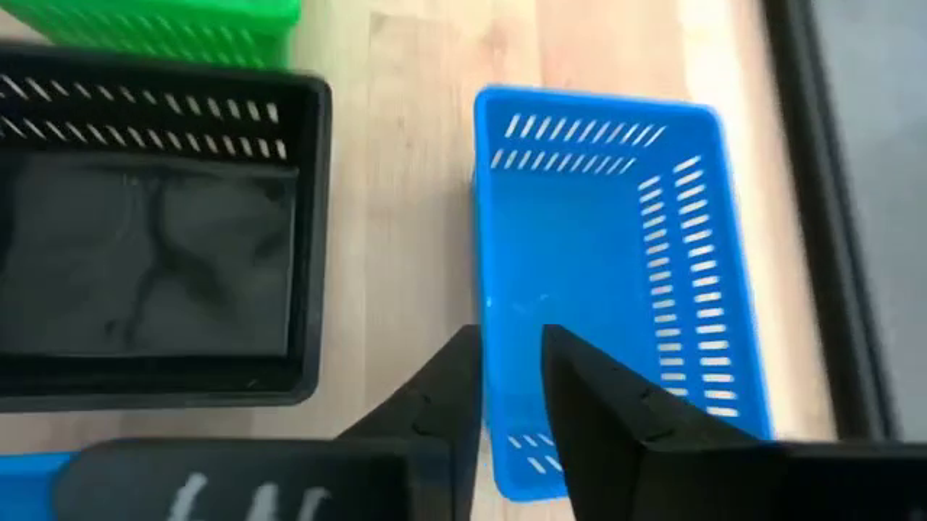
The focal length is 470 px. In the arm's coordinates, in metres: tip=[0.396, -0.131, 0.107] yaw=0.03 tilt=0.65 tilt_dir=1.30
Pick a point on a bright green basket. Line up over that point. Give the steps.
Bright green basket: pixel (213, 31)
Spot straight below the gripper: (439, 363)
Offset right in the image ≈ -0.092 m
Offset up in the image ≈ 0.111 m
Image right, in the arm's axes = (cos(yaw), sin(yaw)) = (cos(0.03), sin(0.03)) = (1.000, 0.030)
Image up, in the arm's axes = (-sin(yaw), cos(yaw)) = (-0.030, 1.000)
Move = offset right × image right + offset up × image up = -0.092 × (1.000, 0.030) + 0.111 × (-0.030, 1.000) = (-0.095, 0.108) m
New position = tip + move = (0.396, -0.131) + (-0.095, 0.108) = (0.301, -0.023) m
Distance to move = √((-0.095)² + 0.108²) = 0.144 m
Already lined up (within 0.02 m)? 0.144 ≥ 0.02, so no
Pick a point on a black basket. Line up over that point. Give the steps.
Black basket: pixel (89, 102)
Spot straight below the gripper: (439, 363)
Offset right in the image ≈ -0.132 m
Offset up in the image ≈ 0.085 m
Image right, in the arm's axes = (cos(yaw), sin(yaw)) = (cos(0.03), sin(0.03)) = (1.000, 0.030)
Image up, in the arm's axes = (-sin(yaw), cos(yaw)) = (-0.030, 1.000)
Move = offset right × image right + offset up × image up = -0.132 × (1.000, 0.030) + 0.085 × (-0.030, 1.000) = (-0.135, 0.081) m
New position = tip + move = (0.396, -0.131) + (-0.135, 0.081) = (0.261, -0.050) m
Distance to move = √((-0.135)² + 0.081²) = 0.157 m
Already lined up (within 0.02 m)? 0.157 ≥ 0.02, so no
